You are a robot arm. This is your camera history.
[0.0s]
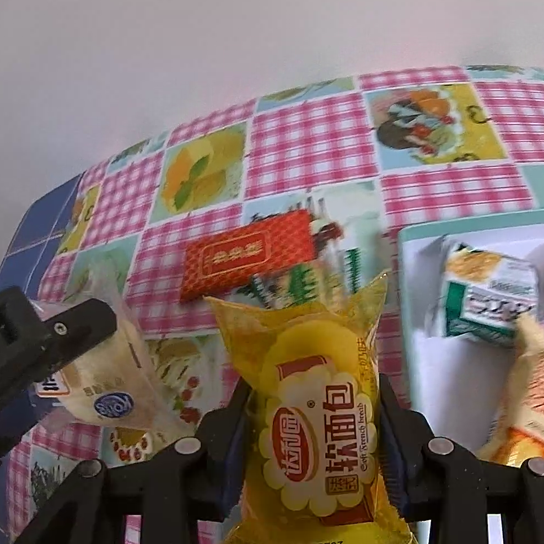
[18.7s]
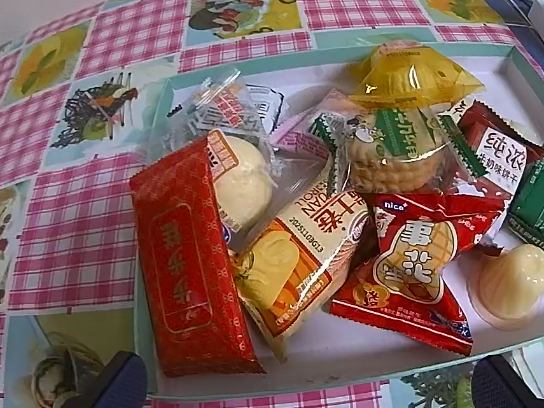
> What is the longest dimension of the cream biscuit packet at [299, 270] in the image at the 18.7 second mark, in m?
0.079
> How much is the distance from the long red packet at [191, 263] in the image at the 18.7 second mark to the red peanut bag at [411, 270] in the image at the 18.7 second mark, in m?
0.100
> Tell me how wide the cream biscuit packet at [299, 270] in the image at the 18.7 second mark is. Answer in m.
0.046
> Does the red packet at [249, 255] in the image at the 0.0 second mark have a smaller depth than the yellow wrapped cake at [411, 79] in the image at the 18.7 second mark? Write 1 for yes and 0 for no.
0
